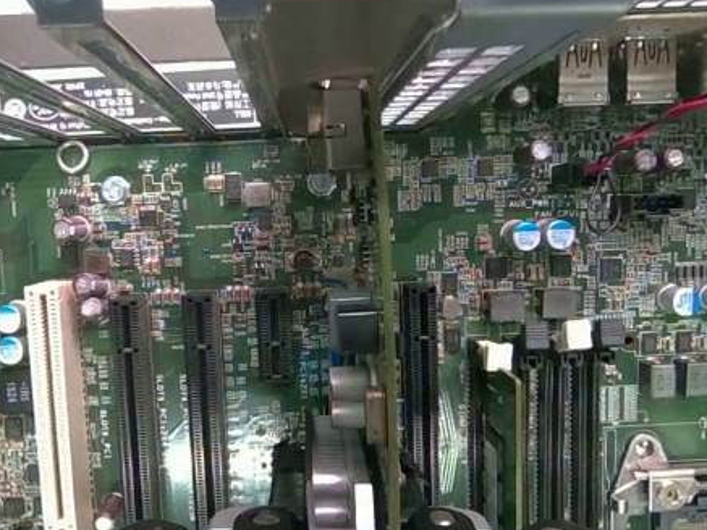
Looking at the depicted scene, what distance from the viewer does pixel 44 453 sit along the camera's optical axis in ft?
0.549

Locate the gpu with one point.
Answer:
(381,357)

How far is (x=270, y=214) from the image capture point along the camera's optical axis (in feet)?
0.592

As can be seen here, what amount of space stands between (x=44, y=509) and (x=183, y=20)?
149 mm

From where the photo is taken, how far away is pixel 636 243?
0.190 metres

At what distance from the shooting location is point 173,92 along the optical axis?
11.6cm

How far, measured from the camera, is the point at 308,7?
0.247 feet

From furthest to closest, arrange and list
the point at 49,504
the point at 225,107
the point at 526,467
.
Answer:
the point at 526,467
the point at 49,504
the point at 225,107

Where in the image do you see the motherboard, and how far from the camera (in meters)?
[241, 244], 0.180 meters

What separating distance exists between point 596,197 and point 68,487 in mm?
169

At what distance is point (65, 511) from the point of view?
169 millimetres

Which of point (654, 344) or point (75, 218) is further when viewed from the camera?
point (654, 344)

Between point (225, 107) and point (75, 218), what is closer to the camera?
point (225, 107)

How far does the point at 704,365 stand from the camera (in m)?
0.191

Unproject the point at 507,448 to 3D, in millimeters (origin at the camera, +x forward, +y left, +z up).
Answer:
(165, -39, -47)

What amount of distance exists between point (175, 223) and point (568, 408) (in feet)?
0.413

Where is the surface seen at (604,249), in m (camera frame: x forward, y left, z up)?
(0.190, -0.072, 0.004)

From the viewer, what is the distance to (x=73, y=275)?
176 mm

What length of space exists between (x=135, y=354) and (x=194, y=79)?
9.6cm
